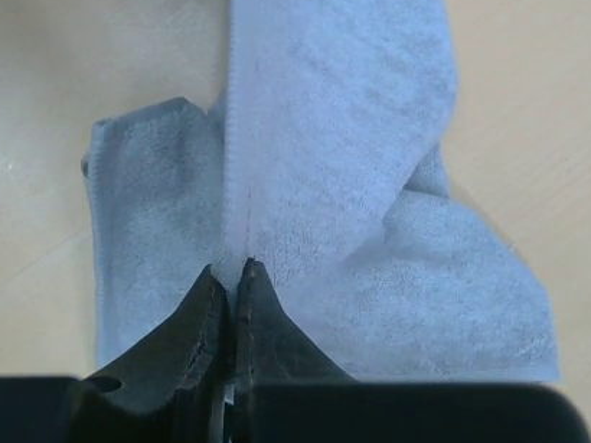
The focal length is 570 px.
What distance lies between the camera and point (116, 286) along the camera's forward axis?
264 millimetres

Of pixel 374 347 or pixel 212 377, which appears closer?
pixel 212 377

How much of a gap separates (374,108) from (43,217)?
6.62 inches

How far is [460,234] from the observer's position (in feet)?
0.938

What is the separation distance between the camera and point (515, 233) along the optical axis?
0.316m

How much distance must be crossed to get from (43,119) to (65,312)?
0.318 ft

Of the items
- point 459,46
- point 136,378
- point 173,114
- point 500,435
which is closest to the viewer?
point 500,435

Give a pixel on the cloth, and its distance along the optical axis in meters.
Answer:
[232,277], 0.129 meters

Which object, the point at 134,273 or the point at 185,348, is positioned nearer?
the point at 185,348

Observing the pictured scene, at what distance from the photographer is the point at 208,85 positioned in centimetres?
27.8

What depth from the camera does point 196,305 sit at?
10.9 centimetres

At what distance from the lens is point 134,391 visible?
69mm

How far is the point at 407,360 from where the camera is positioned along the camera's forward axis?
0.287 metres

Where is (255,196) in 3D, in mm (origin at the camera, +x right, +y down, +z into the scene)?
(-18, -11, 254)

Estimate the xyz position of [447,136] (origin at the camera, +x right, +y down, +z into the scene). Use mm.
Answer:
(79, -45, 302)

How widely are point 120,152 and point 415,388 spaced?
234 millimetres

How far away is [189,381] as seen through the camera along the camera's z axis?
7.5 cm
